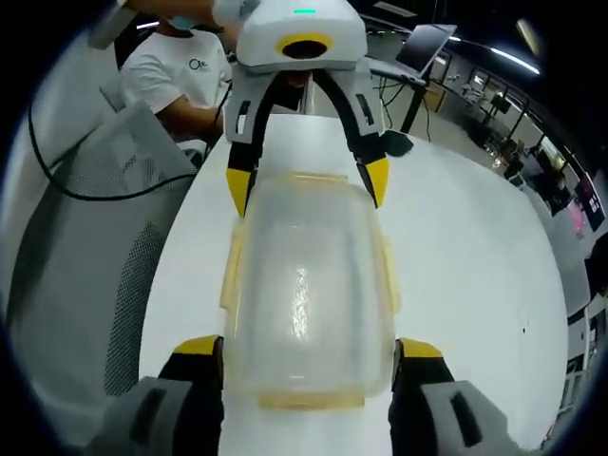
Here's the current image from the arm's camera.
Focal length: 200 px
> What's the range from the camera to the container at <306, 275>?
17.8 cm.
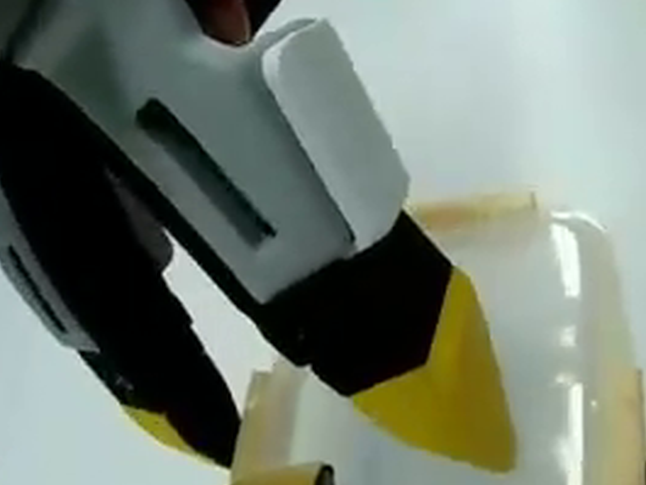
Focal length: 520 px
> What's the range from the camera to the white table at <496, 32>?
33.8 cm.
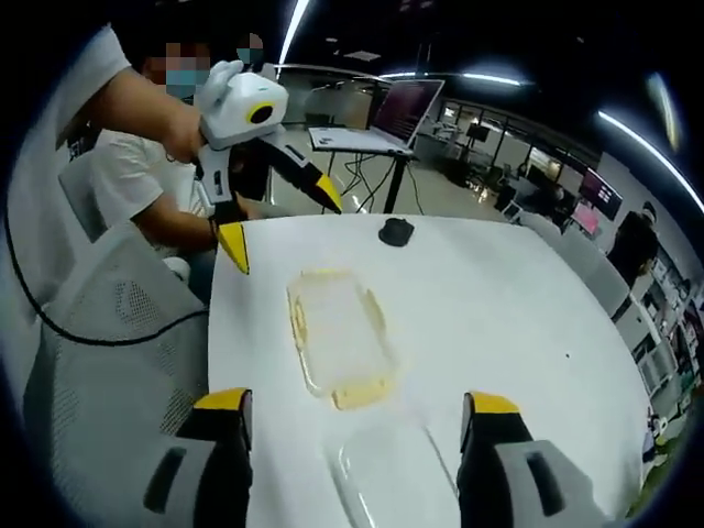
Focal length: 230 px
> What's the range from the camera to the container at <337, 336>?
27.8 cm.
